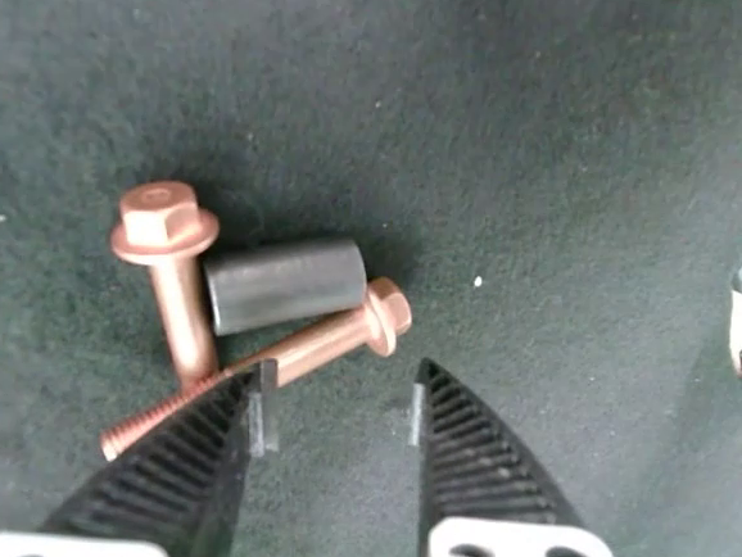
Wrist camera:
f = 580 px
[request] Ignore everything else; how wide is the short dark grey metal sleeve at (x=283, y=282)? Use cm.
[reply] About 1.8 cm.
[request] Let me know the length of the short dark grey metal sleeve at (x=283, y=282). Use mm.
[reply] Probably 38 mm.
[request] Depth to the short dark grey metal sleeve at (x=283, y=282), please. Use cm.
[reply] Looks like 13.7 cm.
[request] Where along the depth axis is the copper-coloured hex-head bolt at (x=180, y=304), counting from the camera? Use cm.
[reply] Approximately 13.3 cm.
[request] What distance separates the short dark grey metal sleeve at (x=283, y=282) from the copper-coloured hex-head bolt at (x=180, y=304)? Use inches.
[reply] approx 0.9 in
